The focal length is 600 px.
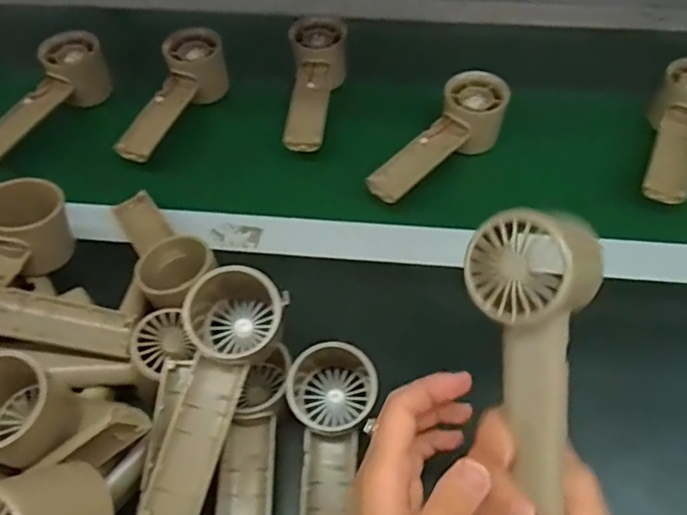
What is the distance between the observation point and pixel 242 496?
1.264 ft

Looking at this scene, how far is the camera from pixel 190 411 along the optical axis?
373 mm

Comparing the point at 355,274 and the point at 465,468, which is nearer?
the point at 465,468

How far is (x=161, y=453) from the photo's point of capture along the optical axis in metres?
0.359

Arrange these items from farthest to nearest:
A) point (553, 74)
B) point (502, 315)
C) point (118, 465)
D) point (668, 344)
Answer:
point (553, 74) → point (668, 344) → point (118, 465) → point (502, 315)

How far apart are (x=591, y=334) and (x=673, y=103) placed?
25.1cm

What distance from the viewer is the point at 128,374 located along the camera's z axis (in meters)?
0.414

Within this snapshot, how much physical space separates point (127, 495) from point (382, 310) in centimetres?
26.1

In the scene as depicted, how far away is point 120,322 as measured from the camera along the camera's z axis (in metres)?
0.417

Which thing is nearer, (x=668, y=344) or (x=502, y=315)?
(x=502, y=315)

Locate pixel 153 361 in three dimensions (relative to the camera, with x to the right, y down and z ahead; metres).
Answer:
(-0.127, 0.069, 0.398)

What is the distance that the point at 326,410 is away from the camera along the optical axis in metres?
0.427

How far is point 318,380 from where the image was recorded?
17.41 inches

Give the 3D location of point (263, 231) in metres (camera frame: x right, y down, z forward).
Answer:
(-0.072, -0.023, 0.534)

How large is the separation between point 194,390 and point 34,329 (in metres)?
0.112

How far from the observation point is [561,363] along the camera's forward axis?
30.2 cm

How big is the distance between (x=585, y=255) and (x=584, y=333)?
0.204 meters

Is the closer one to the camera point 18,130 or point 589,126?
point 18,130

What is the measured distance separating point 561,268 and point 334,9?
0.587 m

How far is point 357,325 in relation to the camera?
1.796ft

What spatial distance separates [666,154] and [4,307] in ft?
1.748

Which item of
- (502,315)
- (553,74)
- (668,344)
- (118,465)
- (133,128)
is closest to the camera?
(502,315)

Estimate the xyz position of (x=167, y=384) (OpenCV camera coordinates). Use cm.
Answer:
(-11.3, 8.2, 38.5)
